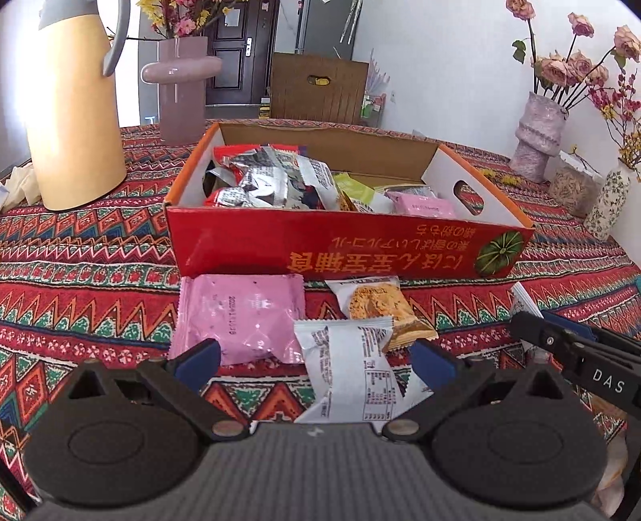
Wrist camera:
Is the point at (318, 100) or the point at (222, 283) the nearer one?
The point at (222, 283)
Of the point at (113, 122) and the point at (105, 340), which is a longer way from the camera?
The point at (113, 122)
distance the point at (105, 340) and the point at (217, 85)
4.807 m
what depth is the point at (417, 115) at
1.461 m
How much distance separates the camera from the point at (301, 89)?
1.058 m
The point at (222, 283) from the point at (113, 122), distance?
0.296 m
